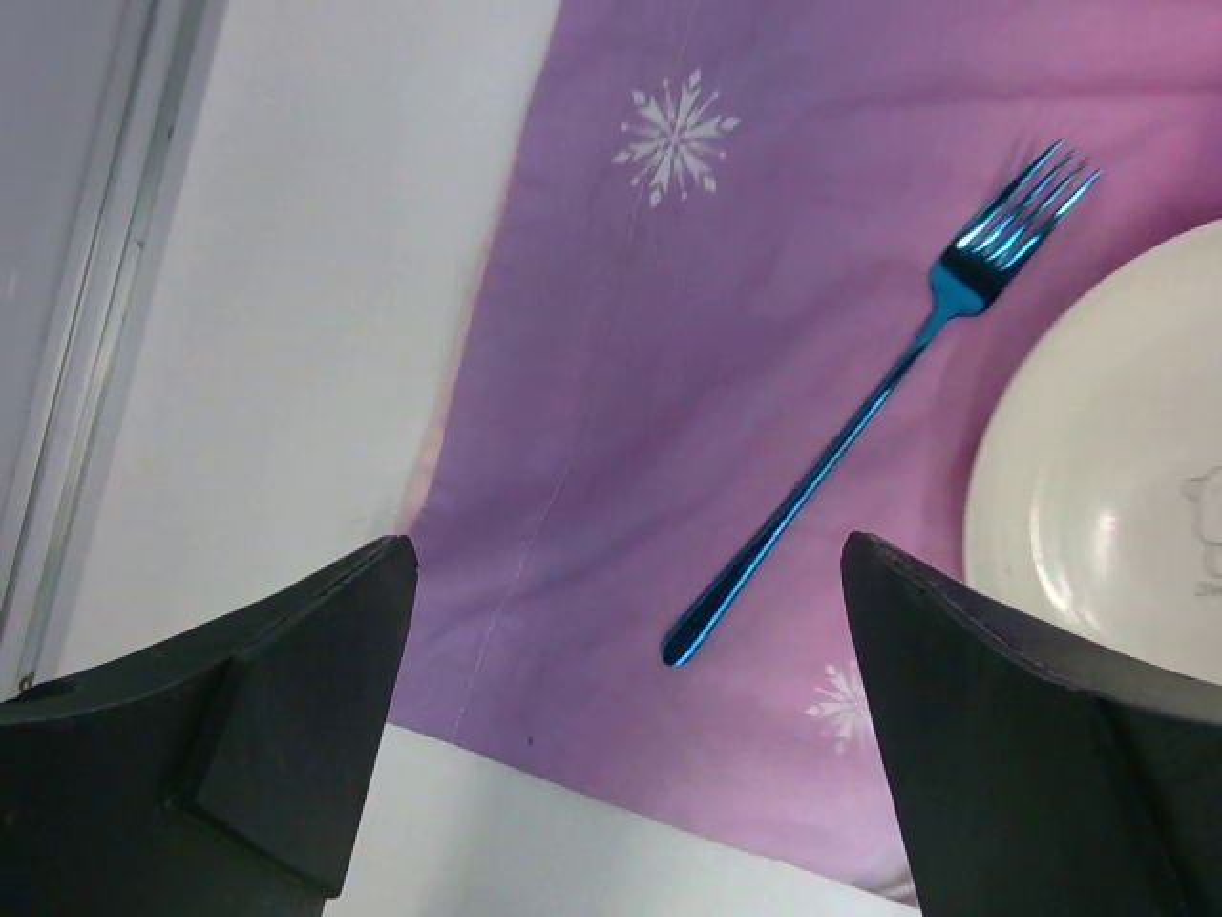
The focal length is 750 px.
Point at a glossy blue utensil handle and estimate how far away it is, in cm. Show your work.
Position in the image: (697, 621)
Edge pixels: (666, 662), (940, 319)
Size in pixels = sqrt((940 - 666)^2 + (662 - 319)^2) = 439 px
Actual size: about 15.3 cm
Distance from the camera = focal length * actual size / size in pixels = 750 * 15.3 / 439 = 26.1 cm
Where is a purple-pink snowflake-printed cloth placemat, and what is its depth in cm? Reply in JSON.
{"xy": [745, 176], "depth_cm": 25.2}
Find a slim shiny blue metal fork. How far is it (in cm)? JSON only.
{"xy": [990, 249], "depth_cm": 24.6}
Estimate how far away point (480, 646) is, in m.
0.275
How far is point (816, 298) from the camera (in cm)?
25.3
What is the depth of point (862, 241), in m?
0.250
